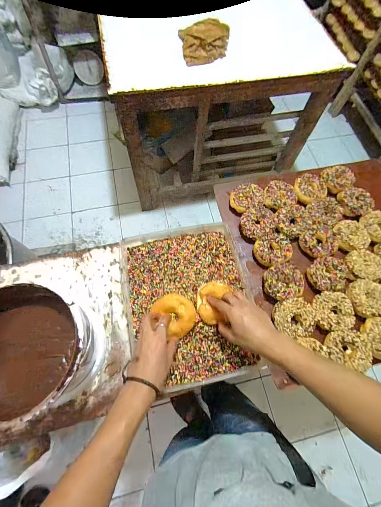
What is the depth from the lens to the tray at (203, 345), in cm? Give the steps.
Edges: (173, 231), (202, 385)
Actual size parallel to the image plane: about 37.3 cm
Size in the image = sqrt((202 - 173)^2 + (385 - 231)^2) = 157 px
Focal length: about 240 px
Depth = focal length * actual size / size in the image = 240 * 37.3 / 157 = 57.0 cm
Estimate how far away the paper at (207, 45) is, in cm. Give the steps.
Edges: (178, 35), (229, 35)
Actual size parallel to the image plane: about 20.7 cm
Size in the image = 229 - 178 = 51 px
Depth = focal length * actual size / size in the image = 240 * 20.7 / 51 = 97.4 cm
